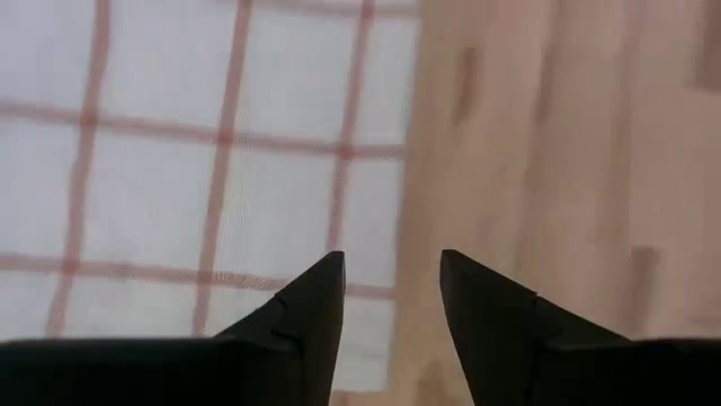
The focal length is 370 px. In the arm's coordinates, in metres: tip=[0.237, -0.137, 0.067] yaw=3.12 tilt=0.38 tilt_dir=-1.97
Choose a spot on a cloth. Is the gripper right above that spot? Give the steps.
Cloth: at (204, 114)
Spot straight below the gripper: (364, 246)
Gap right in the picture ~ -0.073 m
Gap up in the picture ~ 0.061 m
Picture right, in the arm's axes = (cos(yaw), sin(yaw)) = (cos(3.12), sin(3.12)) = (-1.000, 0.022)
Picture up, in the arm's axes = (-sin(yaw), cos(yaw)) = (-0.022, -1.000)
Move = gap right * picture right + gap up * picture up = -0.073 * (-1.000, 0.022) + 0.061 * (-0.022, -1.000) = (0.072, -0.063) m
Goal = tip + move = (0.237, -0.137) + (0.072, -0.063) = (0.309, -0.200) m
Distance to move = sqrt(0.072**2 + (-0.063)**2) = 0.096 m
Lined up (within 0.02 m)? 0.096 >= 0.02, so no
